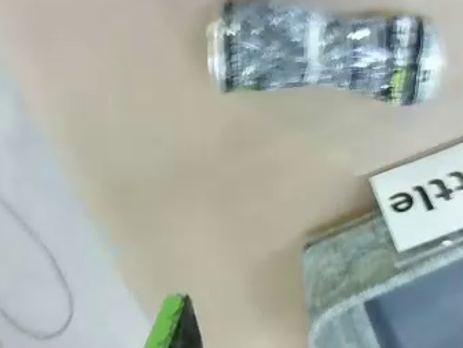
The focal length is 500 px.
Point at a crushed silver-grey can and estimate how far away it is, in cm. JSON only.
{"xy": [269, 43], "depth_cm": 27.2}
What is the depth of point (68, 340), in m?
1.317
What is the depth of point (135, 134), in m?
0.343
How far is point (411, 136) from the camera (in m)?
0.335
